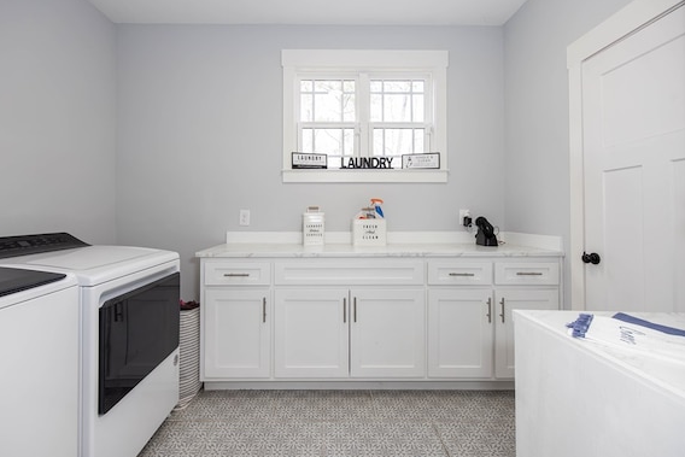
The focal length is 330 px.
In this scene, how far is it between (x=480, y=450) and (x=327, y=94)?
2.56 m

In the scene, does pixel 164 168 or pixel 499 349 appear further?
pixel 164 168

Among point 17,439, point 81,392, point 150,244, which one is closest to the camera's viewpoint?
point 17,439

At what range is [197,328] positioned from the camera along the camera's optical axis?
2.07 m

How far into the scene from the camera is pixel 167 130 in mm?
2510

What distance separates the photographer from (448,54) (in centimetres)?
265

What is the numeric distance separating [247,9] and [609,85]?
2290 mm

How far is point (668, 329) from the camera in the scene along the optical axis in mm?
926

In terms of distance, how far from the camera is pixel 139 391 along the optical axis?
1.41 metres

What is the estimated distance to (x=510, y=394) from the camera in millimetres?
2186

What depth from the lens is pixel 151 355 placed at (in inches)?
58.8

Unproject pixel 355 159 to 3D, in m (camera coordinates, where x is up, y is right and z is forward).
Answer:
(0.55, 0.09, 2.66)

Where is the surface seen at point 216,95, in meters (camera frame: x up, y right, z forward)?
(1.04, -1.00, 2.54)

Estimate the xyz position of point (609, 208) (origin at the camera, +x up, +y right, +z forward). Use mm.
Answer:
(104, 1346, 1746)

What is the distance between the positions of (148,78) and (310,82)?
1.26 m

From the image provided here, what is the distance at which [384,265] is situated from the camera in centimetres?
209

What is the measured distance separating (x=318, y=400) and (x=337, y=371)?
20 centimetres

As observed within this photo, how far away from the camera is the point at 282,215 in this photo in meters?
2.58

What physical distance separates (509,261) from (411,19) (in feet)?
6.29

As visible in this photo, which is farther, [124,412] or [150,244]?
[150,244]

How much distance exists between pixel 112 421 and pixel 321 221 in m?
1.58

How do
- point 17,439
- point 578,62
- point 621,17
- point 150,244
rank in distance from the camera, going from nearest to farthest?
point 17,439, point 621,17, point 578,62, point 150,244

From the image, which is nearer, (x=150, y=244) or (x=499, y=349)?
(x=499, y=349)
